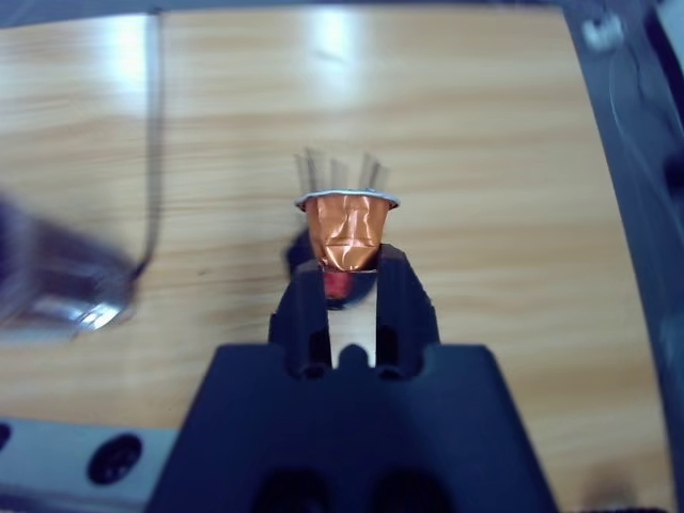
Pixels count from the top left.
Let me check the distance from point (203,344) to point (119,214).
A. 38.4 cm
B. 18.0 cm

B.

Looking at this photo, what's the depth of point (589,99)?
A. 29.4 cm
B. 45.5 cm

B.

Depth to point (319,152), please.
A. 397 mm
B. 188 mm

A.

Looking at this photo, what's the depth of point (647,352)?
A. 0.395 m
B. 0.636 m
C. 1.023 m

A.

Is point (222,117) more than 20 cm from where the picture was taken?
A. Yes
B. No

A.

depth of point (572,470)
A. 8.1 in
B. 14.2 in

B.

